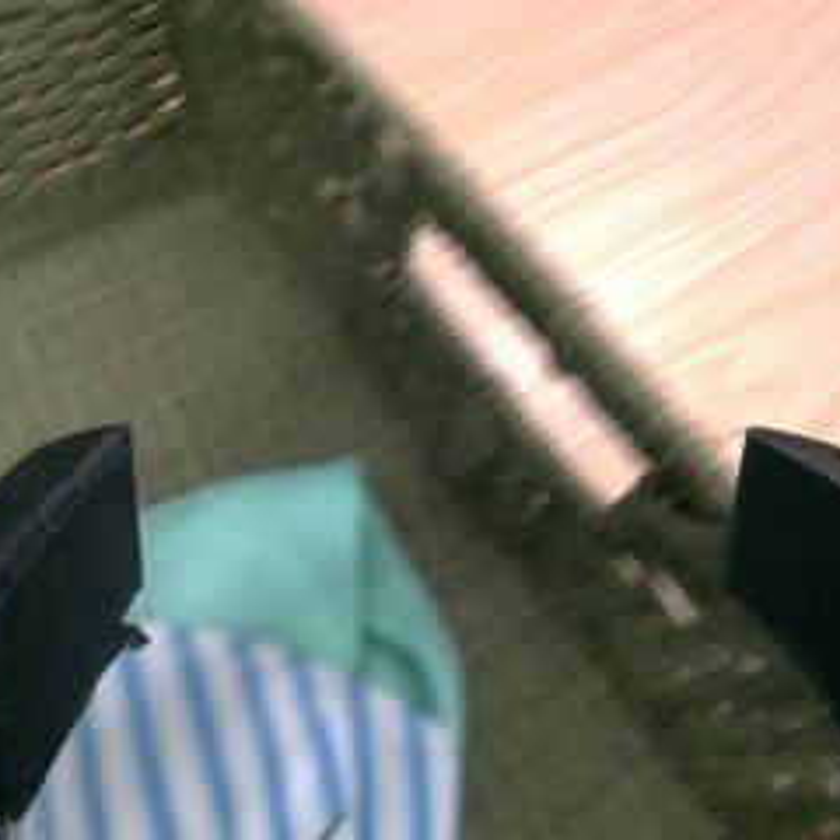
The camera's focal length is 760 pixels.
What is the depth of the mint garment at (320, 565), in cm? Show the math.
Actual size ≈ 8.7 cm
Edges: (156, 508), (437, 607)
Apparent size = √((437 − 156)² + (607 − 508)²) = 298 px
Distance = focal length × actual size ÷ apparent size = 760 × 8.7 ÷ 298 = 22.2 cm
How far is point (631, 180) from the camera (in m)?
0.322
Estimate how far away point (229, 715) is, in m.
0.180
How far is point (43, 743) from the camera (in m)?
0.072
